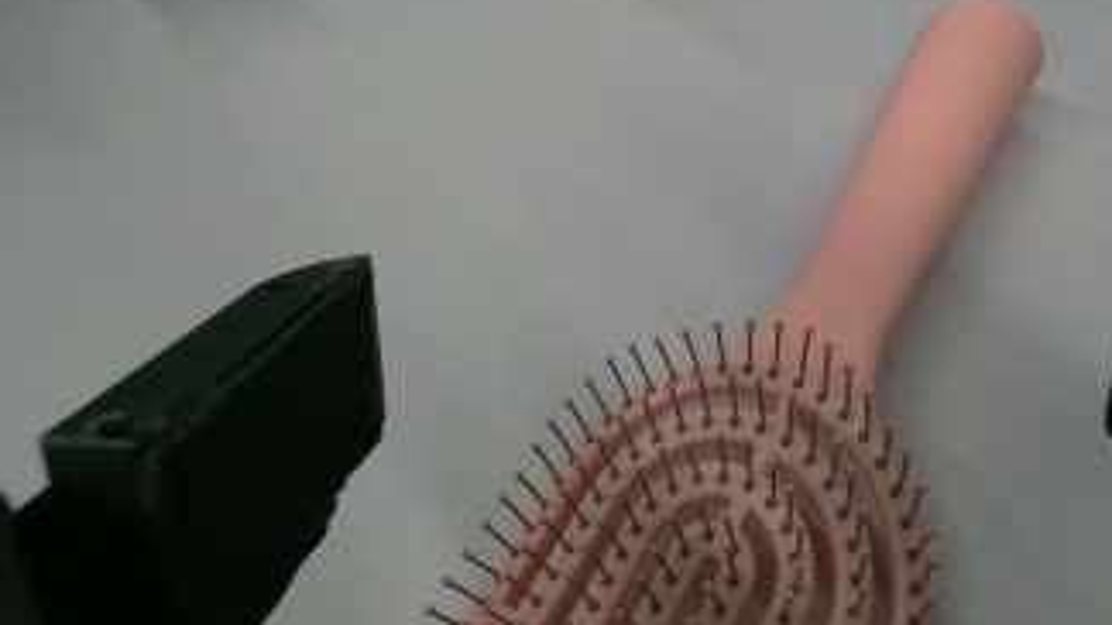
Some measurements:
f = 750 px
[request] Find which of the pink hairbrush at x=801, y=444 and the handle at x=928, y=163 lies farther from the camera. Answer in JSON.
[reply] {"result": "handle"}
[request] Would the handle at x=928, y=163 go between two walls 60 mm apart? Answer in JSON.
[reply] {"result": true}
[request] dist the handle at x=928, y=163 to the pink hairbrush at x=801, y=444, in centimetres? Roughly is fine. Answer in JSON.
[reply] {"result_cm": 6}
